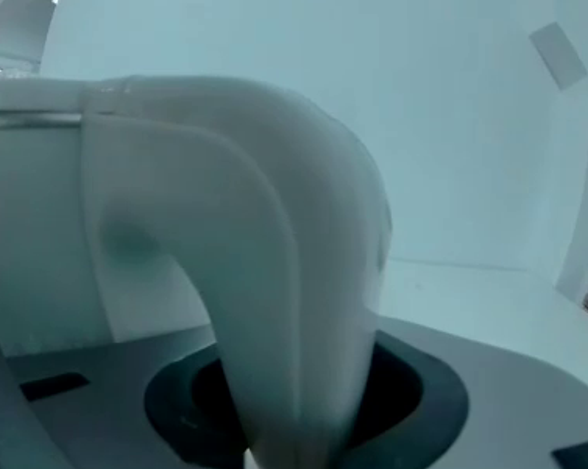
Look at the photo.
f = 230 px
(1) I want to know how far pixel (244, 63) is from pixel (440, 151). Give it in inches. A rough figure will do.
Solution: 26 in
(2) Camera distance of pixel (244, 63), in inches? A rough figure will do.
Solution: 24 in
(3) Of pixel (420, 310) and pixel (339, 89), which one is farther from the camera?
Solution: Pixel (339, 89)
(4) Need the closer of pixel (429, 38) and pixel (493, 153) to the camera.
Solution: Pixel (429, 38)
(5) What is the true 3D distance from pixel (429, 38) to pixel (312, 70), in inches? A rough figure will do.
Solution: 15 in
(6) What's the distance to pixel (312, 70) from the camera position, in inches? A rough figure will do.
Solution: 23 in
